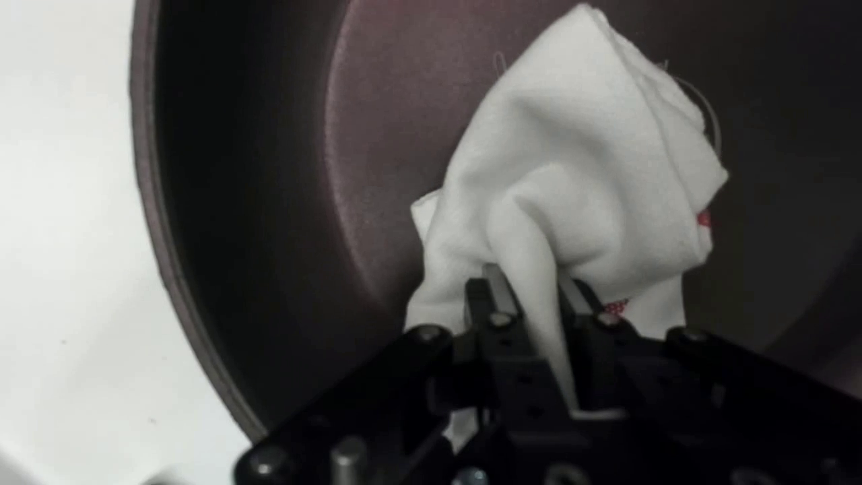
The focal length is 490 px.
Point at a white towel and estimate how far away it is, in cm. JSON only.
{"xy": [584, 176], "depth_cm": 15.3}
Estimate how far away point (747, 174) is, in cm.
18.4
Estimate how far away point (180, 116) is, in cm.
14.4
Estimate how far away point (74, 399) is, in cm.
20.5
